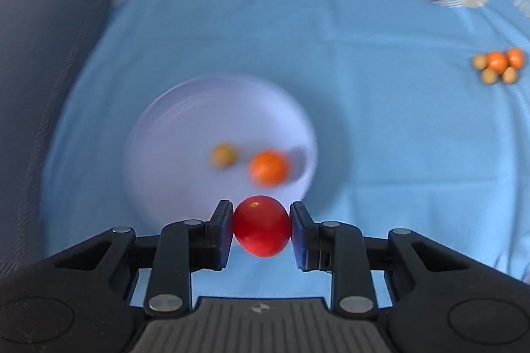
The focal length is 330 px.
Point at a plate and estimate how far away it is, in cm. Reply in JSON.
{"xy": [171, 180], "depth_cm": 33.4}
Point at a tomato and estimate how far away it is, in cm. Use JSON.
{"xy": [261, 223], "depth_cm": 12.8}
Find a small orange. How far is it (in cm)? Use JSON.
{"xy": [268, 166], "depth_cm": 32.1}
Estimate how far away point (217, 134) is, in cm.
36.4
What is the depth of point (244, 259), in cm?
30.3
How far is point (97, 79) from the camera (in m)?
0.404
